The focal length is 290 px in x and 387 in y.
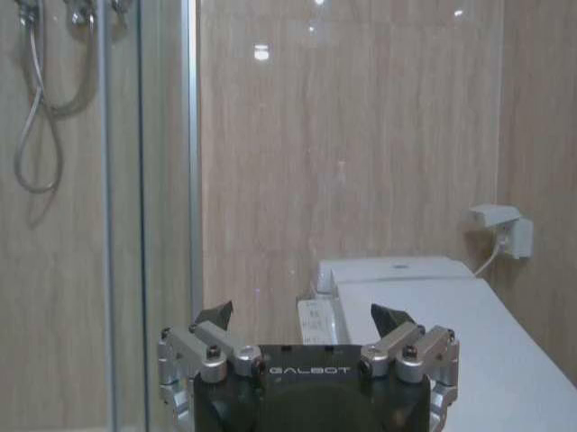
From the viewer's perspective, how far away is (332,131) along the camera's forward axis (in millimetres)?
1019

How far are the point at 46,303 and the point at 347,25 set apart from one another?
1201 millimetres

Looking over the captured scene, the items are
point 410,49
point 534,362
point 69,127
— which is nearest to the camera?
point 534,362

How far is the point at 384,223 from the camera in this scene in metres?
1.044

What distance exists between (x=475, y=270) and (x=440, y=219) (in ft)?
0.632

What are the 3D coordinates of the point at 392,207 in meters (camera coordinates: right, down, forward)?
(0.366, -0.034, 1.044)

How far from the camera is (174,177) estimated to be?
0.882 meters

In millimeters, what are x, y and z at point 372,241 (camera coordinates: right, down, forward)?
(295, 57, 1042)

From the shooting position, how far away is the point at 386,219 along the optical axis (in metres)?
1.044

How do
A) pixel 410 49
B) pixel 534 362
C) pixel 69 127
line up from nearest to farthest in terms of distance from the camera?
pixel 534 362, pixel 69 127, pixel 410 49

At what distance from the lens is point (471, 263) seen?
3.473ft

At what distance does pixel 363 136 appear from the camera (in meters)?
1.029

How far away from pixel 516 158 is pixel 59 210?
1.527 metres

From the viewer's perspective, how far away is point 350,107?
102.2cm

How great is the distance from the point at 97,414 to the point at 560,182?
5.006ft

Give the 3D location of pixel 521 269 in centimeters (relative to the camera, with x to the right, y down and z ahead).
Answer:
(79.0, 12.6, 99.0)

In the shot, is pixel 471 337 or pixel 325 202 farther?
pixel 325 202

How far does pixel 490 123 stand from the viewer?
3.452ft

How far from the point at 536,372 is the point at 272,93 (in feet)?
2.855

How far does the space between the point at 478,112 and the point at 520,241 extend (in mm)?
366

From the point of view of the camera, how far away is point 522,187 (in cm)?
99.0

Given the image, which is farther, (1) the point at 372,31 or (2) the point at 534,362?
(1) the point at 372,31
